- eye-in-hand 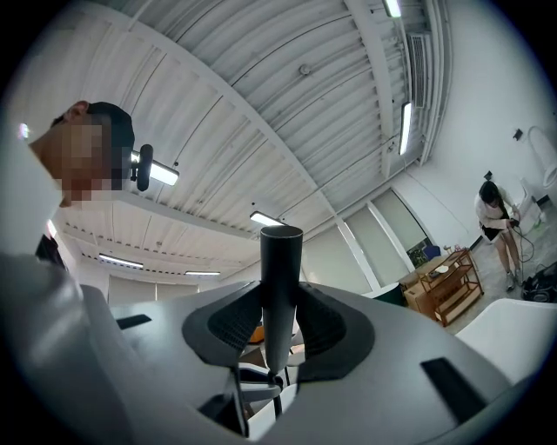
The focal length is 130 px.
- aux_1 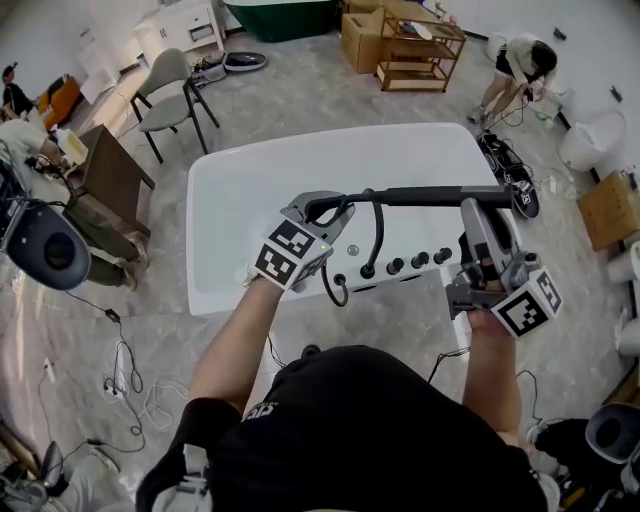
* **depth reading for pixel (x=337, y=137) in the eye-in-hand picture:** 5.9 feet.
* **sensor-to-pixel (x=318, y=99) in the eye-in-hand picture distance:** 4.2 feet.
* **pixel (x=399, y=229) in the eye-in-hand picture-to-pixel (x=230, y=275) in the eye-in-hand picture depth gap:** 9.4 feet.
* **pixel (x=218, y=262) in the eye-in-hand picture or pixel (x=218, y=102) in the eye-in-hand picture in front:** Pixel (x=218, y=102) in the eye-in-hand picture.
